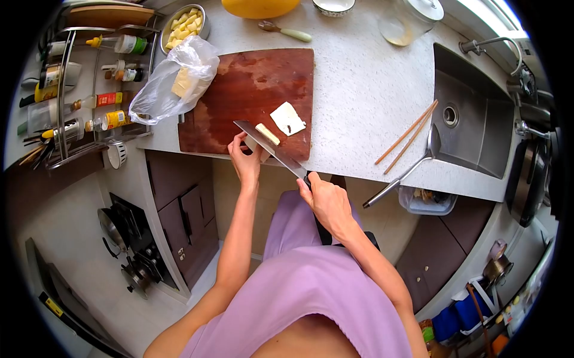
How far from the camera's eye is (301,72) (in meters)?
0.38

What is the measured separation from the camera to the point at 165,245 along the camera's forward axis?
0.85 meters

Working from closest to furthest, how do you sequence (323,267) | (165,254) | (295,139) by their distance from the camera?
(323,267), (295,139), (165,254)

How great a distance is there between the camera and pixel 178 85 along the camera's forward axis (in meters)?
0.36

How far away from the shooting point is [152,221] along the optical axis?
768 millimetres

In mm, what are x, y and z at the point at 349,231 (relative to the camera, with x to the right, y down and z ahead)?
(122, 105, 312)

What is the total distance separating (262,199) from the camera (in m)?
1.46

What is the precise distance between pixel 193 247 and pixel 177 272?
0.25m

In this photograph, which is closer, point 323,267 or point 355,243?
point 323,267

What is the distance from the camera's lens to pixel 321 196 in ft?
1.07

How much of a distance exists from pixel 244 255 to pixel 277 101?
0.36m

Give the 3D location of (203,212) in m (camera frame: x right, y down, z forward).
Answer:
(-0.609, 0.289, 1.290)

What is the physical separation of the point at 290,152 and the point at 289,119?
83mm

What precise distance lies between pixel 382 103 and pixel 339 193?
0.26 metres

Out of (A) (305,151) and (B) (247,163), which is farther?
(A) (305,151)

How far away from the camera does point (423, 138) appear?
1.280ft

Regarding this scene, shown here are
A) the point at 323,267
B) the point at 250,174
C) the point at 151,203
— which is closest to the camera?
the point at 323,267

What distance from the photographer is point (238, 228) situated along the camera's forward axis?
36.6 centimetres

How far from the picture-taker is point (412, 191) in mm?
546

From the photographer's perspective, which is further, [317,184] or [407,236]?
[407,236]

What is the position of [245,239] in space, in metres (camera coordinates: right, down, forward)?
(-0.081, 0.138, 0.370)

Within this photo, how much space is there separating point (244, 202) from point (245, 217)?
0.105ft

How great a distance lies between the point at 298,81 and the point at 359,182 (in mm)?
1077
